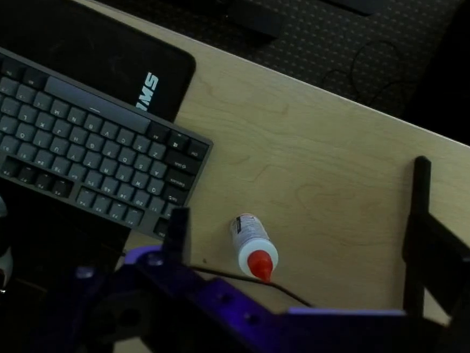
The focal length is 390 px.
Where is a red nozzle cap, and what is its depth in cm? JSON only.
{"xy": [260, 264], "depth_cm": 39.0}
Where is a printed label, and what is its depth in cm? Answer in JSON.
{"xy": [250, 230], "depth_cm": 43.9}
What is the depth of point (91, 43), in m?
0.45
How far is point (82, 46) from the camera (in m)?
0.45
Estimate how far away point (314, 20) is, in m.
1.25
